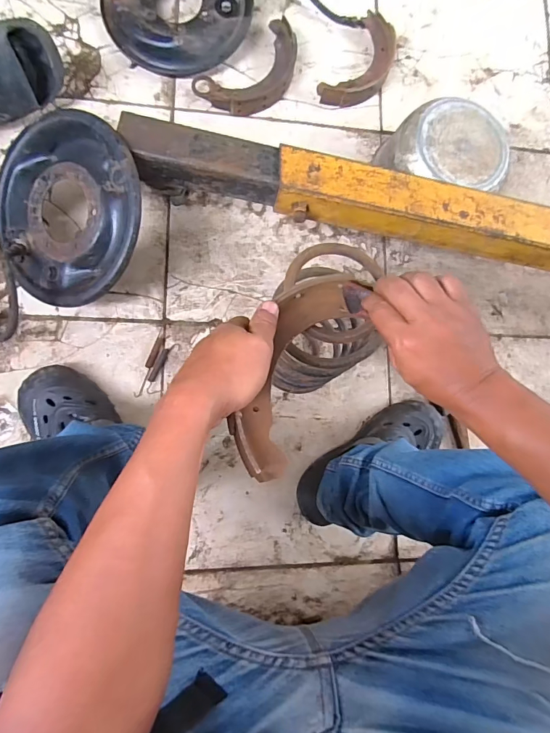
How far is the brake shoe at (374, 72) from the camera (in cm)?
81.1
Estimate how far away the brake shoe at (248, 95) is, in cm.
77.9
